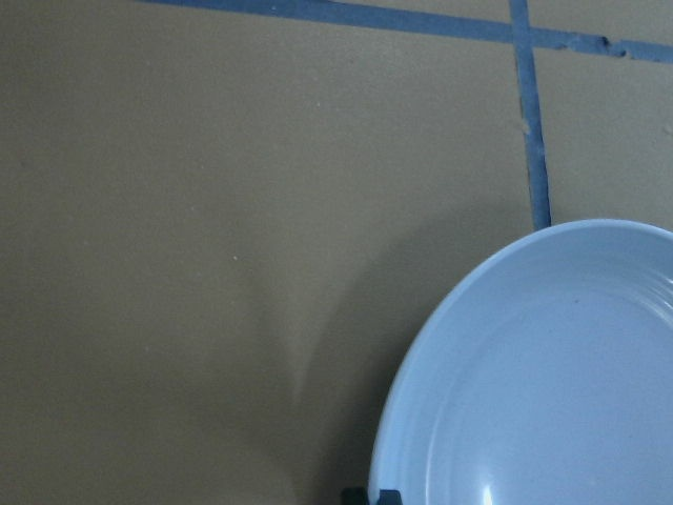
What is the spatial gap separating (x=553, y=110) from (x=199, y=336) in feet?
0.60

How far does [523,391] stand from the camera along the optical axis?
192mm

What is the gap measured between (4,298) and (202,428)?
77mm

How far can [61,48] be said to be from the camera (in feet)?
0.56

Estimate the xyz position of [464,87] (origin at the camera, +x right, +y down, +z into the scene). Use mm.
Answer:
(55, -73, 213)

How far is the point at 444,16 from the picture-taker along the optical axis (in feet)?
0.70

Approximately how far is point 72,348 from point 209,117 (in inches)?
3.67

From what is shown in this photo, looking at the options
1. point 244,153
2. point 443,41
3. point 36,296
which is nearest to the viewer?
point 36,296

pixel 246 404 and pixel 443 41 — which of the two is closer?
pixel 246 404

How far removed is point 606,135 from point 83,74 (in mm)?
225

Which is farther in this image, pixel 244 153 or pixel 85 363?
pixel 244 153

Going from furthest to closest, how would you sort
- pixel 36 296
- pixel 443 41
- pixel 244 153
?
pixel 443 41, pixel 244 153, pixel 36 296

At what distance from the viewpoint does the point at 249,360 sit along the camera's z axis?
17.5 centimetres

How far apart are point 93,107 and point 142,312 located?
0.242 ft

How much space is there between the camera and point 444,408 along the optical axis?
7.03 inches

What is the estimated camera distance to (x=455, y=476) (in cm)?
17.8

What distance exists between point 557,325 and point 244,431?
0.422ft

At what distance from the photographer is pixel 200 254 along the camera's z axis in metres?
0.17

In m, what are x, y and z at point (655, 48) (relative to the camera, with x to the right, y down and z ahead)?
(0.161, -0.105, 0.246)

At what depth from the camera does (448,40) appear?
0.21 metres

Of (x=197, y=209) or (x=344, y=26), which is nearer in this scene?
(x=197, y=209)

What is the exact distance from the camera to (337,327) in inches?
7.29

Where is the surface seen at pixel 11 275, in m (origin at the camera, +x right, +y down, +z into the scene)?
(-0.106, 0.006, 0.158)
